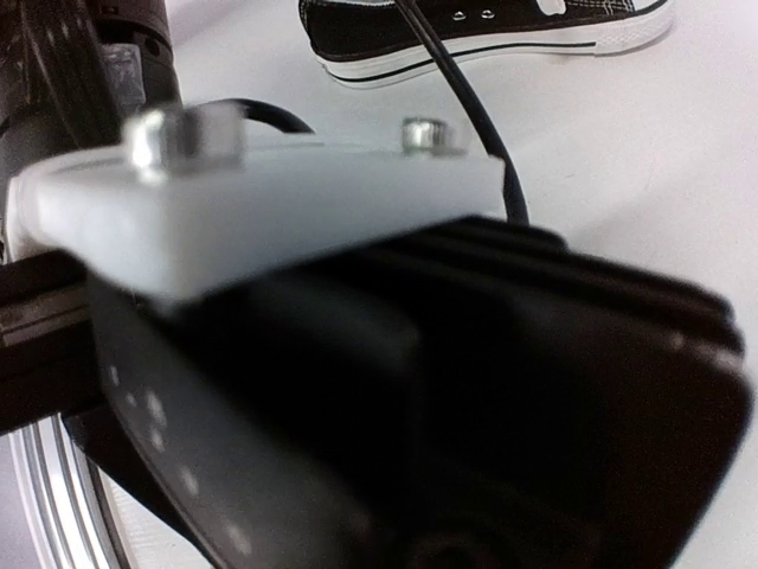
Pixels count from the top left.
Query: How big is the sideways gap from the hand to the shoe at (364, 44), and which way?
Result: 0.5 centimeters to the left
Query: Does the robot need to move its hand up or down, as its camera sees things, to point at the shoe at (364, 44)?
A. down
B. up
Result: B
